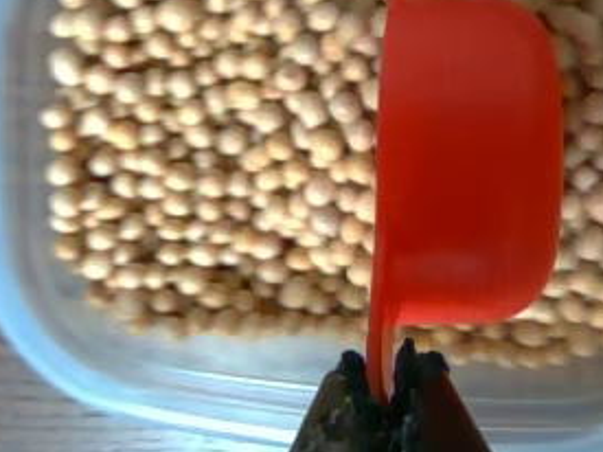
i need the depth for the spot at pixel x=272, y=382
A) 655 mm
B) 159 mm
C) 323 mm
B

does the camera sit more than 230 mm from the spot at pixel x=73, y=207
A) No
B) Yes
A

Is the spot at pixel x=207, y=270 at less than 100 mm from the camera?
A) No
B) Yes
A

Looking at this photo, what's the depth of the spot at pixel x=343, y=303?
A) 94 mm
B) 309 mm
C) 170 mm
C

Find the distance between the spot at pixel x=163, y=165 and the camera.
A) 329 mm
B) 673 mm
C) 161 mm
C

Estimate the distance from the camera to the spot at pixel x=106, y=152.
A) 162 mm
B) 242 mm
A

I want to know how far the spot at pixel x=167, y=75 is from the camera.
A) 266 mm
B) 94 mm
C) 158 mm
C

